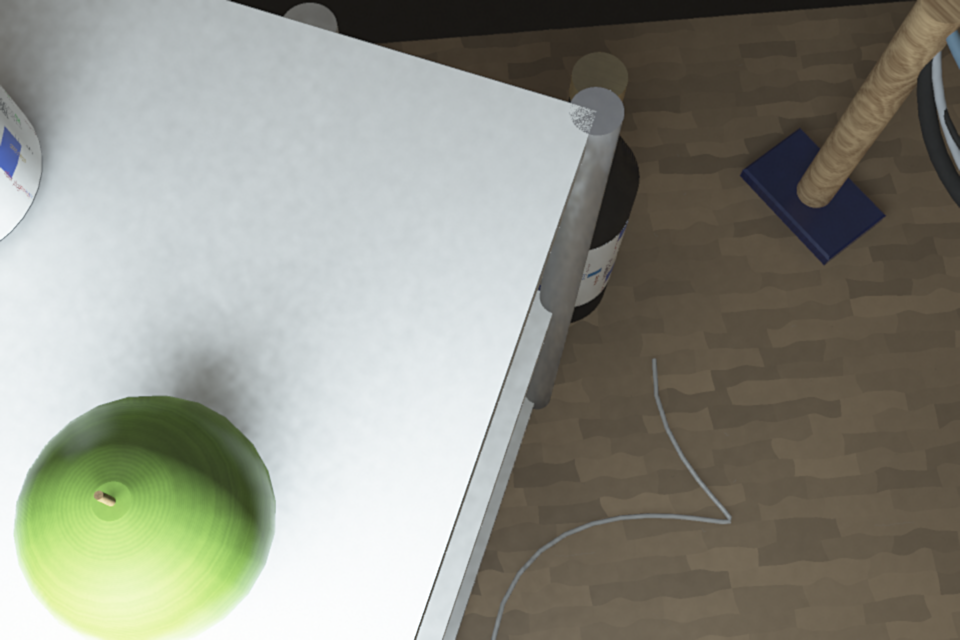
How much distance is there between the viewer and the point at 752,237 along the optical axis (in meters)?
0.852

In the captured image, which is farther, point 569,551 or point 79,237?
point 569,551

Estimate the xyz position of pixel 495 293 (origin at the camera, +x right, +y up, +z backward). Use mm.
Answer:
(6, 10, -377)

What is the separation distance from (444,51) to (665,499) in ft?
1.395

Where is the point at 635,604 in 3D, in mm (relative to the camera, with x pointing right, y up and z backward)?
(113, -207, -758)

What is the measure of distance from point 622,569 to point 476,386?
1.458 ft

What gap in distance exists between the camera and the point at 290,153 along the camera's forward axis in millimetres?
395

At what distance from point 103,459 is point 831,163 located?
63.3 cm

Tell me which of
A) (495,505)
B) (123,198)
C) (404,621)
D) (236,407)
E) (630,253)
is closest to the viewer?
(404,621)

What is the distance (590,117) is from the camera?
1.312ft

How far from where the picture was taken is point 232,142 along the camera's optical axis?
39.6 centimetres

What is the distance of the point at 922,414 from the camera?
804mm

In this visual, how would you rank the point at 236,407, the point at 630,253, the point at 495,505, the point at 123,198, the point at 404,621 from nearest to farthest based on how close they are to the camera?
the point at 404,621 < the point at 236,407 < the point at 123,198 < the point at 495,505 < the point at 630,253

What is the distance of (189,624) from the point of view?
0.296 meters

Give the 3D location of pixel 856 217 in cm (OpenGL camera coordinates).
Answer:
(30.4, 8.3, -84.2)

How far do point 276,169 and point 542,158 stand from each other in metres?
0.100

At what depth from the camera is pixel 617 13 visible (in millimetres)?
1177

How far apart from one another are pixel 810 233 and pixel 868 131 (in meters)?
0.127

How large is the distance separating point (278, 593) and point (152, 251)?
13.3 cm

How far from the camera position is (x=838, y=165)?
77.7 centimetres

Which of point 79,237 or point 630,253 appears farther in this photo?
point 630,253

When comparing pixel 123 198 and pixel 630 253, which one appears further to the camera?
pixel 630 253

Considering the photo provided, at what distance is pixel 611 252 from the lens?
2.346 feet
